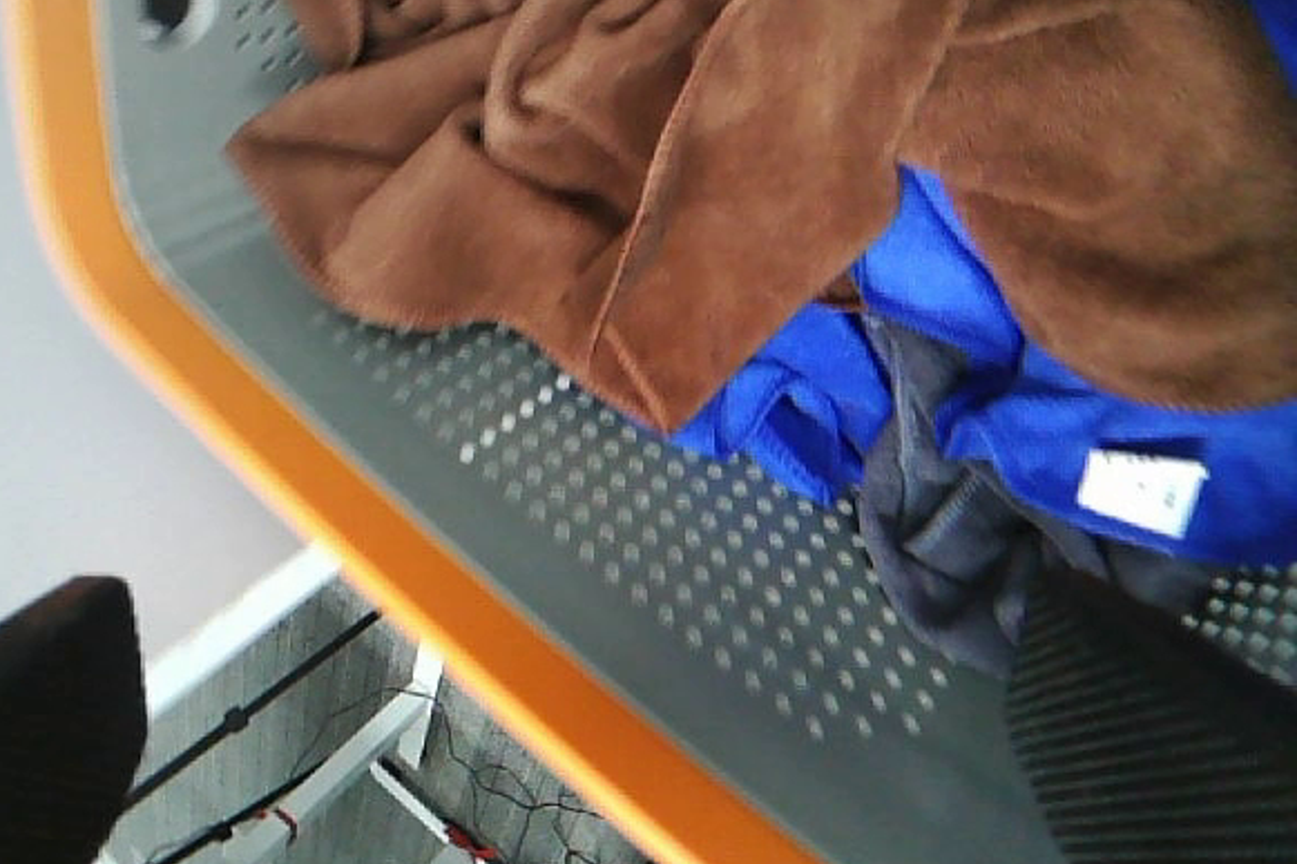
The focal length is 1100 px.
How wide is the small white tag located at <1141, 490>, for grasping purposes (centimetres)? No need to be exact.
About 2 cm
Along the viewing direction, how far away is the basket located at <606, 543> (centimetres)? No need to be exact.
About 35 cm
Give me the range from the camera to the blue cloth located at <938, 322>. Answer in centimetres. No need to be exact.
About 33 cm
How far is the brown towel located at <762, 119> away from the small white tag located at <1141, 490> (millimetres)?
About 140 mm
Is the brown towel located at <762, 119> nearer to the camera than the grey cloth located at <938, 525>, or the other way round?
The brown towel
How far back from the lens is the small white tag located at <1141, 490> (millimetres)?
About 293 mm
